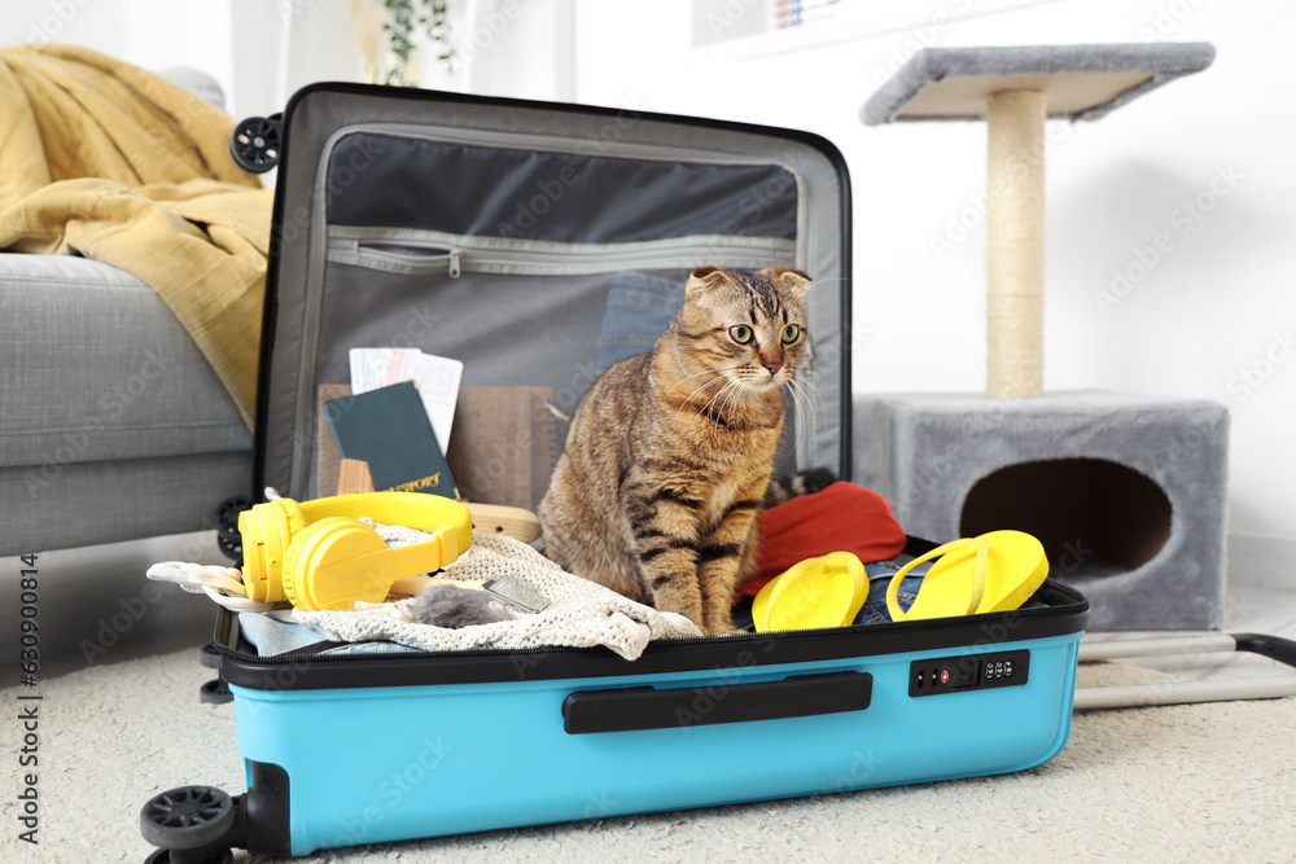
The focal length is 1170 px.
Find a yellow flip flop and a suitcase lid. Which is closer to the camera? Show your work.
Yellow flip flop: pixel (973, 577), depth ≈ 96.7 cm
Suitcase lid: pixel (524, 250), depth ≈ 130.6 cm
Compare the depths: 96.7 < 130.6
Closer to the camera: yellow flip flop
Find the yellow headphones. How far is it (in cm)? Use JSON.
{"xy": [345, 547], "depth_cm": 89.5}
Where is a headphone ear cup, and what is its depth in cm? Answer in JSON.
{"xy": [336, 565], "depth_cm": 89.1}
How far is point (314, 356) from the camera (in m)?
1.244
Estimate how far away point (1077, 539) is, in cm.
167.5
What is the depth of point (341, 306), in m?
1.252
